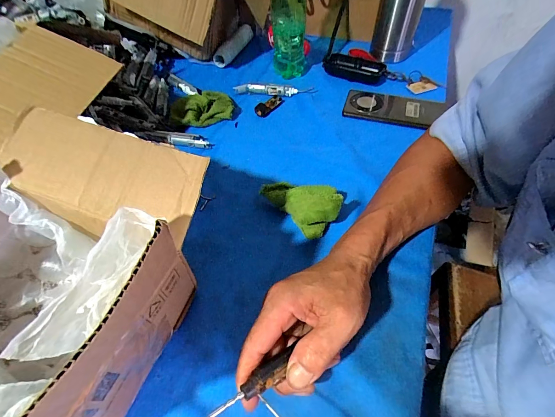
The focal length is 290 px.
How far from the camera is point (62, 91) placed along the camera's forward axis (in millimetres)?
337

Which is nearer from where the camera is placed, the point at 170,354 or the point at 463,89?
the point at 170,354

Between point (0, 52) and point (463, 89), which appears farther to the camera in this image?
point (463, 89)

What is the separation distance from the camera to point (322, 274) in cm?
24.7

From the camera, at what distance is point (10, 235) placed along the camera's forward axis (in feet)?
0.908

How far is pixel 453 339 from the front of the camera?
467 mm

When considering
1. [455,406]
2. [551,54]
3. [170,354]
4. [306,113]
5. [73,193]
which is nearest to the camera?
[551,54]

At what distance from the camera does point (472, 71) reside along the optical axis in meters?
0.766

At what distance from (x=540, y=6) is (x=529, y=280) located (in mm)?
774

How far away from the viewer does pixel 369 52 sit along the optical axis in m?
0.576

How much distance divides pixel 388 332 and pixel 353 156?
24.6 cm

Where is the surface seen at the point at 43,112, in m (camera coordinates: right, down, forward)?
(-0.222, -0.091, 0.271)

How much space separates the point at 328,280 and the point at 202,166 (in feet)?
0.468

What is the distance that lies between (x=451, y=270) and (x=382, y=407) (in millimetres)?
382

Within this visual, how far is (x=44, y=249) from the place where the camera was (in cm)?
30.1

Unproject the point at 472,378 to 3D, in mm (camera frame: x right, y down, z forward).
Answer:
(231, 201, 338)

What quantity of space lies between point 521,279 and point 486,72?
0.642ft

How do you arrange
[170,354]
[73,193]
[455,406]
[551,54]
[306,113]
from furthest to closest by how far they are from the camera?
1. [306,113]
2. [455,406]
3. [170,354]
4. [73,193]
5. [551,54]

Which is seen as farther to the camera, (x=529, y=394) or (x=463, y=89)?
(x=463, y=89)

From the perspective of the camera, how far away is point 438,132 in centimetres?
33.4

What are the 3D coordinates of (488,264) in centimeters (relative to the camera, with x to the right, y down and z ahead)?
(58.0, 15.4, 78.6)

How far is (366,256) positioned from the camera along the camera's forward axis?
263mm

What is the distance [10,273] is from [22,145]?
0.130 m
